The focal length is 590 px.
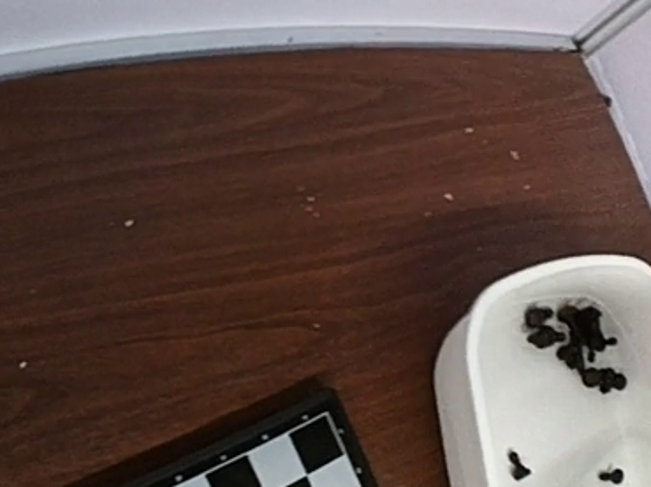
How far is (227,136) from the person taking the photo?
0.45 meters

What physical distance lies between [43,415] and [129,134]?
21.2 cm

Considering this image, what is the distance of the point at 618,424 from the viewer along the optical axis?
528mm

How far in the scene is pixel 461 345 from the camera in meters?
0.39

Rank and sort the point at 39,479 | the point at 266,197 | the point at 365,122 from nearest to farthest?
the point at 39,479
the point at 266,197
the point at 365,122

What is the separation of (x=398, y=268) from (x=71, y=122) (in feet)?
0.91

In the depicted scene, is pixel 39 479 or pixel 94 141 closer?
pixel 39 479

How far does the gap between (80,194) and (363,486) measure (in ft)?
0.94

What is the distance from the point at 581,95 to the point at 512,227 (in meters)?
0.26

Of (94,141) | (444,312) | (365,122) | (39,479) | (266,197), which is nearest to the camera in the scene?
(39,479)

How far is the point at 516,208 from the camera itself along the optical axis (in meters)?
0.56

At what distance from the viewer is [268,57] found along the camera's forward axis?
1.632ft

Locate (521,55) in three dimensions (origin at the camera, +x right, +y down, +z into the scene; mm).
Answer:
(233, -221, 653)

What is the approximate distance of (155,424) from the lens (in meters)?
0.36

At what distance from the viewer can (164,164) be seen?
42.4 cm

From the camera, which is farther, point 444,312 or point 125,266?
point 444,312

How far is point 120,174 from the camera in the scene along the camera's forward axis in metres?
0.41

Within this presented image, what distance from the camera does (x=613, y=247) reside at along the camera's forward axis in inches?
24.02

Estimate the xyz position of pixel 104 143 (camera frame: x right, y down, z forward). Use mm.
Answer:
(-160, -75, 410)

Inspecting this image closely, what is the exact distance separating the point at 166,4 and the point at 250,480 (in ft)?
1.20

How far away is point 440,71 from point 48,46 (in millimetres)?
372

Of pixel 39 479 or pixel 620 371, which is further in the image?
pixel 620 371

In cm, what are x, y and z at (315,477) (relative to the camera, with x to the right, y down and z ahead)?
(-0.4, 15.7, 37.8)
